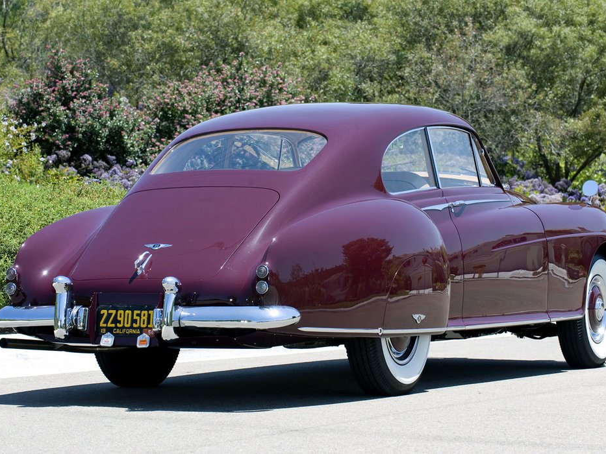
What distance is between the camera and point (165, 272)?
5635 millimetres

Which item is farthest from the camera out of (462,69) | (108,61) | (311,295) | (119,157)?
(108,61)

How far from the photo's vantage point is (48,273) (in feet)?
20.0

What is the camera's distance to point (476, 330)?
23.6 feet

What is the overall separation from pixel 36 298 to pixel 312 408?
1833mm

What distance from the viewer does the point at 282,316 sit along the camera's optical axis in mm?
5368

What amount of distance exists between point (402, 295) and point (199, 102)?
19.1 m

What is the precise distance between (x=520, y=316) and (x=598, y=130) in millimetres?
23147

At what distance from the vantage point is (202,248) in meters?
5.70

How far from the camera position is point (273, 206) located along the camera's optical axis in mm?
5860

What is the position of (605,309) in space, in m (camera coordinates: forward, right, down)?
(8.42, 2.58, 0.70)

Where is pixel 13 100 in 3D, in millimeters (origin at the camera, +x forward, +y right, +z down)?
(23614, -6929, -3022)

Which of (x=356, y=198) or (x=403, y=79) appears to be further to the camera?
(x=403, y=79)

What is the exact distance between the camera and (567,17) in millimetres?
33474

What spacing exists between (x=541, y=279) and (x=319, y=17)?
37.3 meters

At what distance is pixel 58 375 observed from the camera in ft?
26.4

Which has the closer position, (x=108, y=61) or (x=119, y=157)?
(x=119, y=157)

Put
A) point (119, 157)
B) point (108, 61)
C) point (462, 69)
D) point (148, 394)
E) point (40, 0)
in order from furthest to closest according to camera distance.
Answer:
point (40, 0)
point (108, 61)
point (462, 69)
point (119, 157)
point (148, 394)

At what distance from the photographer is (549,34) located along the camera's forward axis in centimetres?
3229

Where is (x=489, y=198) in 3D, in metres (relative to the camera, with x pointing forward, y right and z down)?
(7.32, 1.38, -0.21)

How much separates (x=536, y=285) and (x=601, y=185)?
18250mm

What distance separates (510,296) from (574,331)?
4.08 feet
